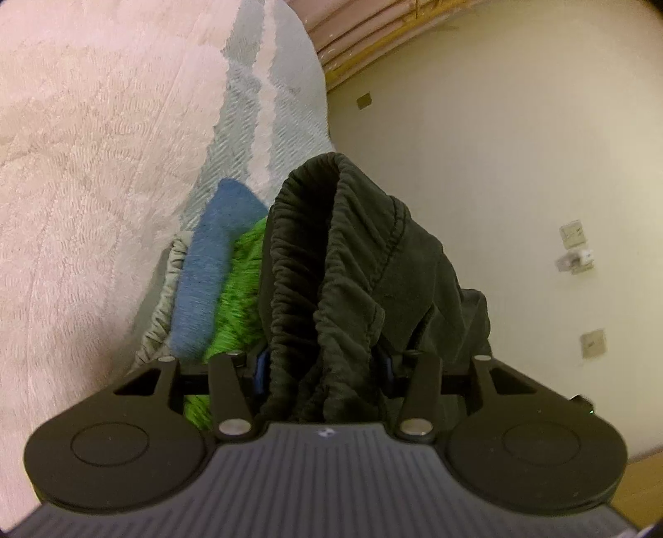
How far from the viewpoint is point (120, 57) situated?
243 mm

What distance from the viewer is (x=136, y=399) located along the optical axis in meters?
0.061

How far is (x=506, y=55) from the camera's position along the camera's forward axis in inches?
40.27

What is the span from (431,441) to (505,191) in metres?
1.248

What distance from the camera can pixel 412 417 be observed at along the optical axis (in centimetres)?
6.2

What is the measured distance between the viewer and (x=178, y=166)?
28.1 centimetres

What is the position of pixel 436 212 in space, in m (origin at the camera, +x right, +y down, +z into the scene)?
(0.462, -0.205, 1.265)

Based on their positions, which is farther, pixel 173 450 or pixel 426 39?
pixel 426 39

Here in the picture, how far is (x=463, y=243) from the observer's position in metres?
1.167

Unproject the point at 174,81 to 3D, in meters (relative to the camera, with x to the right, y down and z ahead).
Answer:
(-0.188, -0.218, 0.296)

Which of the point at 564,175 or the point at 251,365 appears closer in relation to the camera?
the point at 251,365

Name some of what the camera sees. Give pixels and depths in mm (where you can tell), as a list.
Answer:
- plain cream wall (497, 145): 1087 mm
- dark garment (353, 268): 121 mm
- blue cloth (206, 273)

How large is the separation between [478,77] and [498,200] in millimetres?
624

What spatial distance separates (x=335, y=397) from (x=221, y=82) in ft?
1.359

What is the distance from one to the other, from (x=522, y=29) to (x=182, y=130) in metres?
1.562

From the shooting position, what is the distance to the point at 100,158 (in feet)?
0.715

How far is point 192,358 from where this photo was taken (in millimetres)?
183

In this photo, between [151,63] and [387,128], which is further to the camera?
[387,128]
